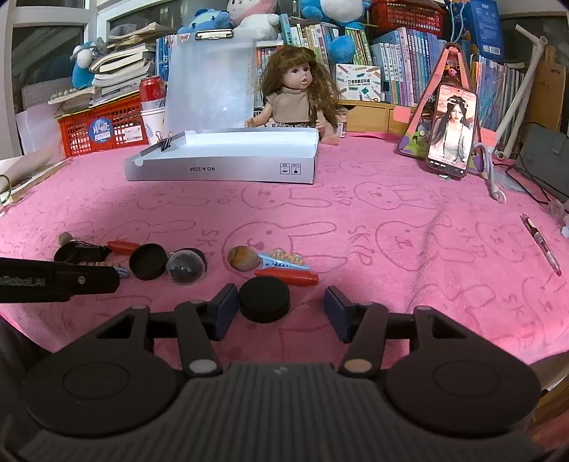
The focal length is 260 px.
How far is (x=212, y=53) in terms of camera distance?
0.552m

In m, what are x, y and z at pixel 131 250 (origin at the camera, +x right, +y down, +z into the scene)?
(-0.134, 0.021, 0.208)

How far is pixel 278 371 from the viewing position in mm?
55

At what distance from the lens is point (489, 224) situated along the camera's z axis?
0.823ft

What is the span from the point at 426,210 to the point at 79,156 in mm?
889

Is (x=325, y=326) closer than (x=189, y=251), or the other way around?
(x=325, y=326)

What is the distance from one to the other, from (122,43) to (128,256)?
2.290 feet

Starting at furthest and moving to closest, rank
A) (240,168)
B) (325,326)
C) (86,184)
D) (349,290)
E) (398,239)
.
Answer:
(86,184), (240,168), (398,239), (349,290), (325,326)

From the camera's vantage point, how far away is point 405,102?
59.8cm

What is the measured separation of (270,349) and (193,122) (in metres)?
0.583

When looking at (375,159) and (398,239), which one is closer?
(398,239)

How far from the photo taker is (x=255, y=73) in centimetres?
56.9

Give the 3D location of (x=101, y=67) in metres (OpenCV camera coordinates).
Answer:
(-0.510, -0.451, 0.518)

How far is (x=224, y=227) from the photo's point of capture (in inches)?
9.93

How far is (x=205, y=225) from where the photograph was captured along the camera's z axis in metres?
0.256

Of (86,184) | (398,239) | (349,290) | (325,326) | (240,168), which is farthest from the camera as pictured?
(86,184)

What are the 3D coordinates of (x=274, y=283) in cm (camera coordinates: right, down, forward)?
(-0.5, 3.7, 16.9)

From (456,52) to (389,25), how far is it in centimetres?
30.9

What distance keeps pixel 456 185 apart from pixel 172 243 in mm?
409

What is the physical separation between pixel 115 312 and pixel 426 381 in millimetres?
190

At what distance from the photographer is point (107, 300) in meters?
0.166

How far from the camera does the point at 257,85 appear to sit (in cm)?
58.0

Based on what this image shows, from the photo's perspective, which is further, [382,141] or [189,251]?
[382,141]
